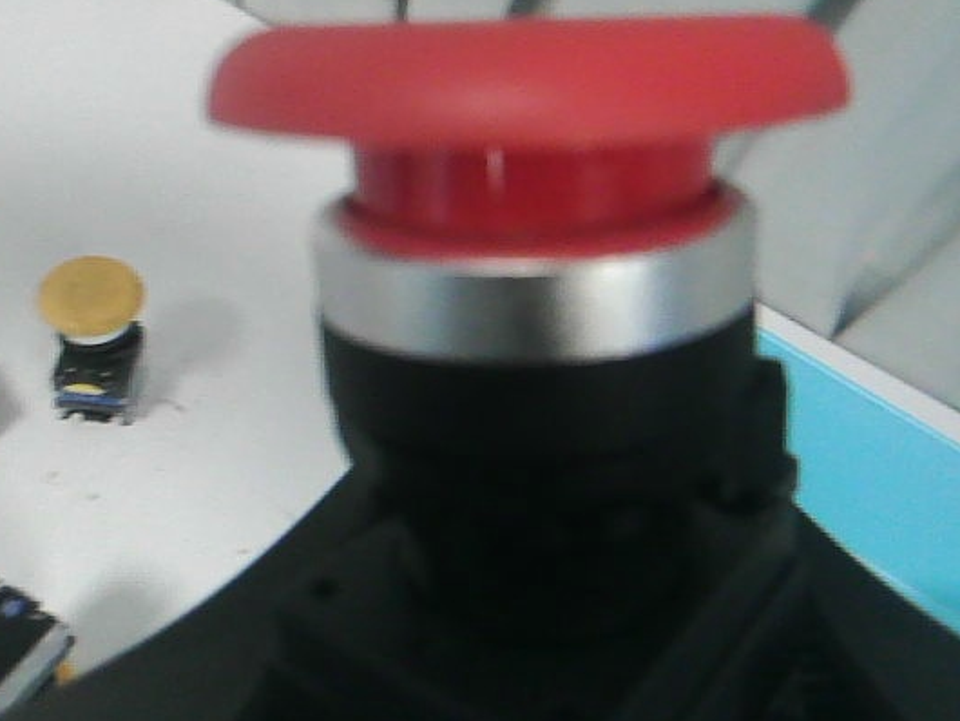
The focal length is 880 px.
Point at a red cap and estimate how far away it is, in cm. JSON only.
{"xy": [522, 133], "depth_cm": 5.7}
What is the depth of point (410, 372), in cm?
6.7
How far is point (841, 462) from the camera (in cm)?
42.7
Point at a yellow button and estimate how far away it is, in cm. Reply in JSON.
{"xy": [91, 296], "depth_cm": 34.6}
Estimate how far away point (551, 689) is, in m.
0.067
